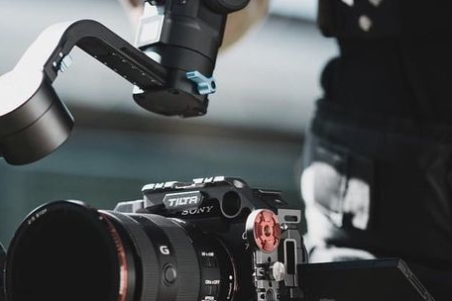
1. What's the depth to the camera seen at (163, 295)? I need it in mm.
Roughly 1050 millimetres
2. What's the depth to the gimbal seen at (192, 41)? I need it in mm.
Roughly 1146 millimetres
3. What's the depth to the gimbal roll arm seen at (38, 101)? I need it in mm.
Roughly 1012 millimetres
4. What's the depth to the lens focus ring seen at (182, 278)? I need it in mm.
Roughly 1069 millimetres
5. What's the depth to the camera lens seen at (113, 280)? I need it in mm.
Roughly 1018 millimetres
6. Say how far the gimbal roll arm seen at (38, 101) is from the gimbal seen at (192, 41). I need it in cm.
Roughly 16.9 centimetres
